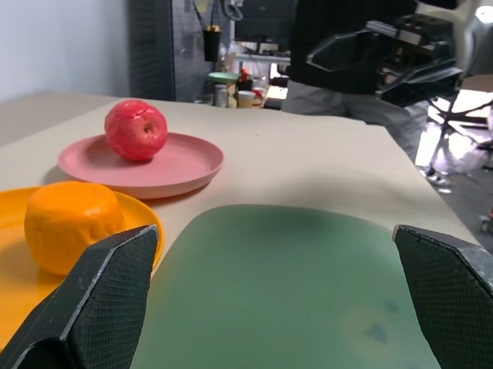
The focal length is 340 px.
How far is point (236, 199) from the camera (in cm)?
37.4
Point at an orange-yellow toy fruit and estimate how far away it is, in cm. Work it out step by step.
Location: (71, 215)
Opposite edges: (30, 249), (107, 188)
Apparent size = √((107 - 30)² + (249 - 188)²) = 98 px
Physical size ≈ 6.6 cm
Distance = focal length · physical size / apparent size = 340 · 6.6 / 98 = 22.9 cm
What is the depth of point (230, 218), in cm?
33.4
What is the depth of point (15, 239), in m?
0.277
